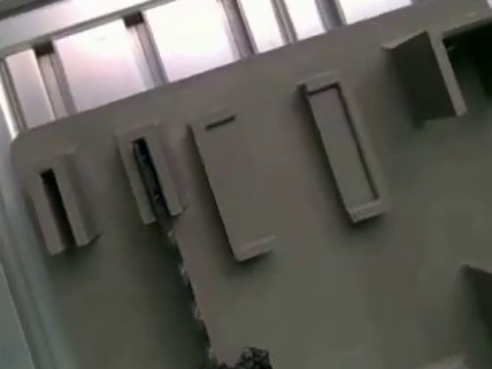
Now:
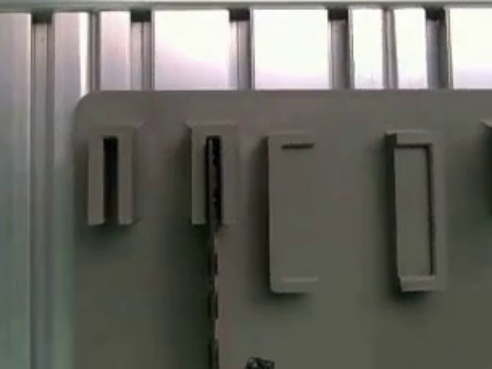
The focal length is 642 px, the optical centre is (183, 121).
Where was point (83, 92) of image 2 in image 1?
[13, 136]
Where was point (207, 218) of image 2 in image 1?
[155, 215]
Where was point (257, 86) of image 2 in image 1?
[170, 79]
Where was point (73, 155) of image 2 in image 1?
[21, 195]
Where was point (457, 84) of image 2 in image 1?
[350, 19]
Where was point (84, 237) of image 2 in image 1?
[55, 266]
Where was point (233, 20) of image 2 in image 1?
[129, 25]
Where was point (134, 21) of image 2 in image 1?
[40, 56]
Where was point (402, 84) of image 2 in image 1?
[301, 35]
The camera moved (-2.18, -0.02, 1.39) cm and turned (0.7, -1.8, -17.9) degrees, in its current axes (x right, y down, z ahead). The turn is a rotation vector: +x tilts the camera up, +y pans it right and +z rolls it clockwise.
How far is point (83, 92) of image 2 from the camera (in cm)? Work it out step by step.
Same point in image 1: (13, 136)
Lens distortion: small
Without the rotation = (13, 136) rotated by (-0.7, 1.8, 17.9) degrees = (36, 94)
Disparity in x = 36 - 83 = -47 px
Pixels from centre = 36 - 183 = -147 px
Depth = (focal length * move right - pixels from centre * move ahead) / disparity = (642 * (-2.18) - (-147) * 1.39) / (-47) = (-1399.56 - (-204.33)) / (-47) = -1195.23 / (-47) = 25.4 cm
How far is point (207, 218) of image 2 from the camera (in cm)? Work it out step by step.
Same point in image 1: (155, 215)
Lens distortion: small
Without the rotation = (155, 215) rotated by (-0.7, 1.8, 17.9) degrees = (146, 213)
Disparity in x = 146 - 207 = -61 px
Pixels from centre = 146 - 183 = -37 px
Depth = (focal length * move right - pixels from centre * move ahead) / disparity = (642 * (-2.18) - (-37) * 1.39) / (-61) = (-1399.56 - (-51.43)) / (-61) = -1348.13 / (-61) = 22.1 cm
